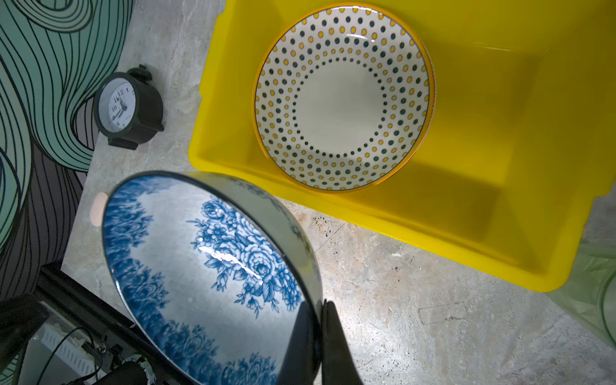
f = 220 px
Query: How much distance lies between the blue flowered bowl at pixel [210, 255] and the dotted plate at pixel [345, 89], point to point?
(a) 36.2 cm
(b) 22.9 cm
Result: (b) 22.9 cm
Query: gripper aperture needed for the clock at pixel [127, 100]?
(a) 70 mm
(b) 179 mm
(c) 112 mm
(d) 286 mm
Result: (c) 112 mm
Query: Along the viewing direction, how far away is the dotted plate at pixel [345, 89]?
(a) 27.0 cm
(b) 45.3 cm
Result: (a) 27.0 cm
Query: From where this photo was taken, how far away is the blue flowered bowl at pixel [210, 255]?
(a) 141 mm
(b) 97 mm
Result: (a) 141 mm
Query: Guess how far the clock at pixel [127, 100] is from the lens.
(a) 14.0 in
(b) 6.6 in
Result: (a) 14.0 in
